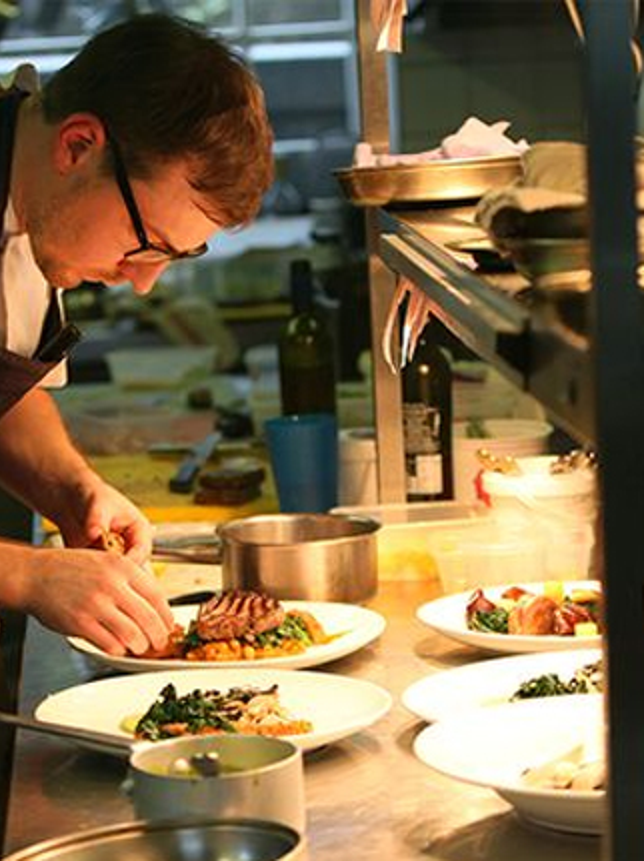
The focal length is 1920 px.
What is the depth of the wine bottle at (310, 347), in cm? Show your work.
Opposite edges: (305, 259), (304, 416)
Actual size ~ 32.4 cm
Size in pixels = sqrt((305 - 304)**2 + (416 - 259)**2) = 157 px
Depth = focal length * actual size / size in pixels = 1920 * 32.4 / 157 = 396.2 cm
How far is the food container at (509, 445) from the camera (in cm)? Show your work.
Opposite edges: (453, 451), (545, 450)
Actual size ~ 15.9 cm
Size in pixels = sqrt((545 - 453)**2 + (451 - 450)**2) = 92 px
Depth = focal length * actual size / size in pixels = 1920 * 15.9 / 92 = 331.8 cm
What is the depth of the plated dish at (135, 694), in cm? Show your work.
Opposite edges: (46, 696), (382, 719)
Actual size ~ 37.5 cm
Size in pixels = sqrt((382 - 46)**2 + (719 - 696)**2) = 337 px
Depth = focal length * actual size / size in pixels = 1920 * 37.5 / 337 = 213.6 cm
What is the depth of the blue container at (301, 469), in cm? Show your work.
Opposite edges: (301, 415), (301, 512)
Actual size ~ 17.9 cm
Size in pixels = 512 - 415 = 97 px
Depth = focal length * actual size / size in pixels = 1920 * 17.9 / 97 = 354.3 cm
